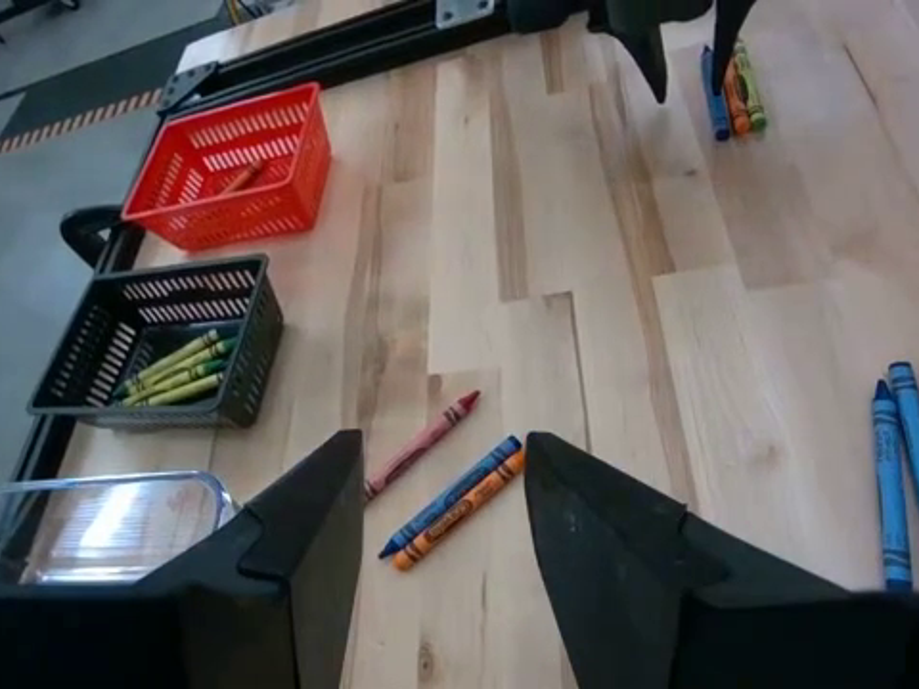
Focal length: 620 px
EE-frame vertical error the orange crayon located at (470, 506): 124 millimetres down
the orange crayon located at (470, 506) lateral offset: 29 millimetres right
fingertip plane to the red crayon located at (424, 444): 205 millimetres
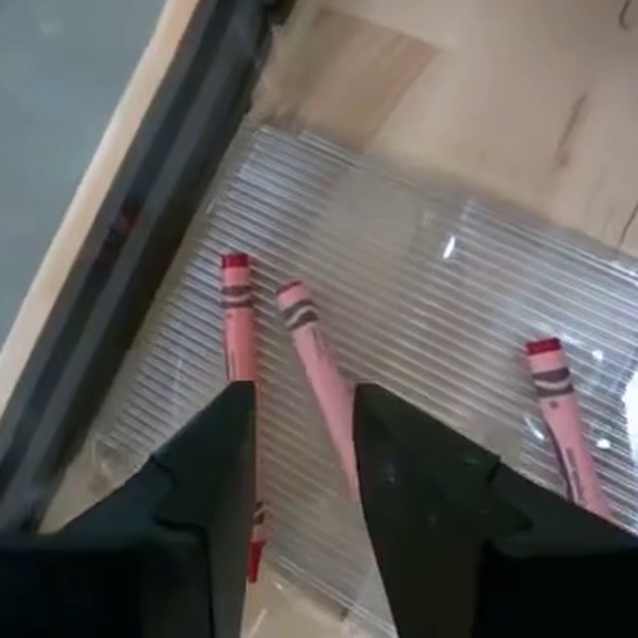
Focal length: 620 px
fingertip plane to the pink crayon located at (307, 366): 68 millimetres
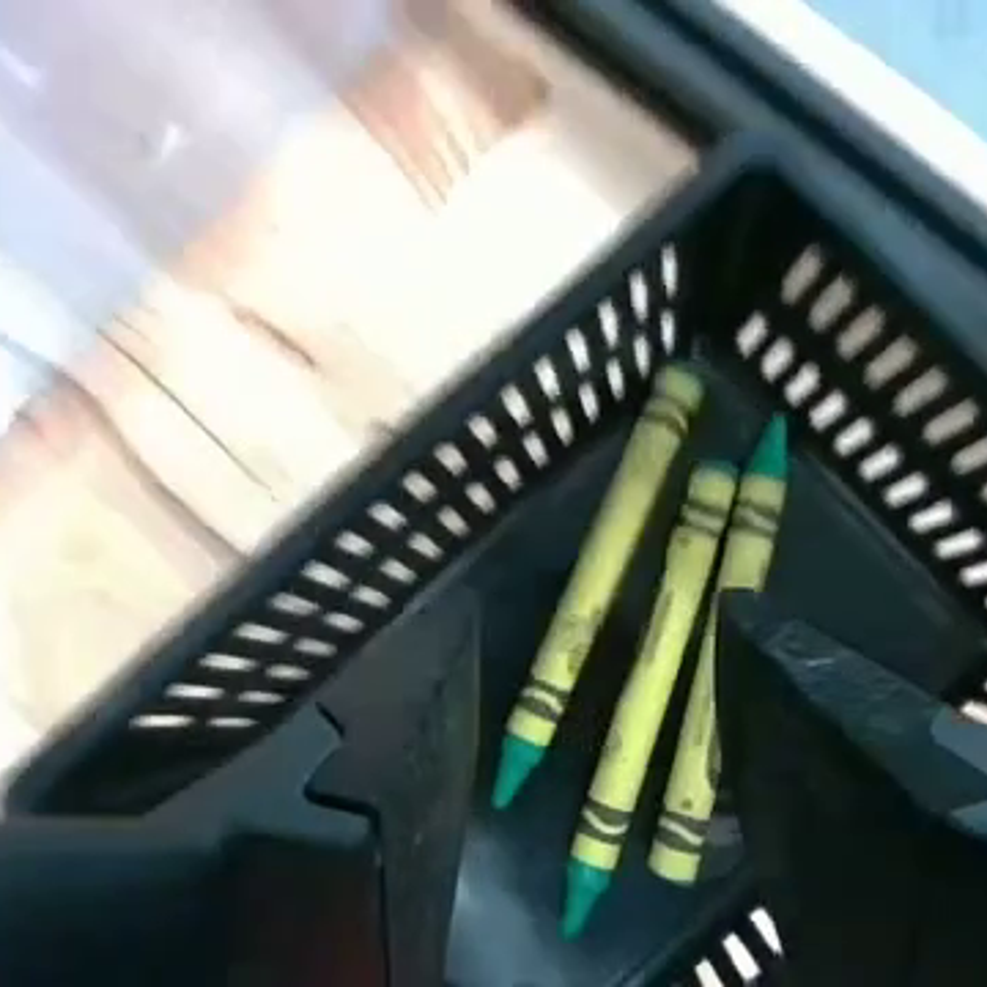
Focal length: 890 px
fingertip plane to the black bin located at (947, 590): 61 millimetres
